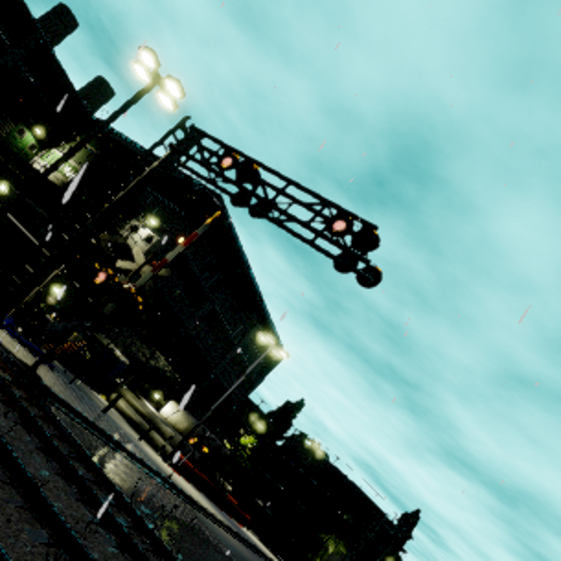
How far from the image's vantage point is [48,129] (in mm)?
45996

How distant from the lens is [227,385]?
179 ft

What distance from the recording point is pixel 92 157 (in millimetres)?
45234

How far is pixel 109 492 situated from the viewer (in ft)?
37.9

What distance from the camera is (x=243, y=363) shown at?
180 feet

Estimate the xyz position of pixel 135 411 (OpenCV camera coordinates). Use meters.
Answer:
(-10.51, 9.37, 41.01)

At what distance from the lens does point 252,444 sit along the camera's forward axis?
7479 centimetres

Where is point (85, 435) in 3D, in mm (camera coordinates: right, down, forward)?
(-6123, 4829, 17763)

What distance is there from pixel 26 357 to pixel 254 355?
3744 centimetres

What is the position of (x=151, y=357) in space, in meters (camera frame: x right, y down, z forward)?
(-9.82, 5.86, 43.35)

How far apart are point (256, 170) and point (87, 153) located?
33.3m

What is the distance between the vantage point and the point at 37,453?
9664 millimetres

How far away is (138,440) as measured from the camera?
101 feet

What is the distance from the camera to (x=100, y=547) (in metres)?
8.29
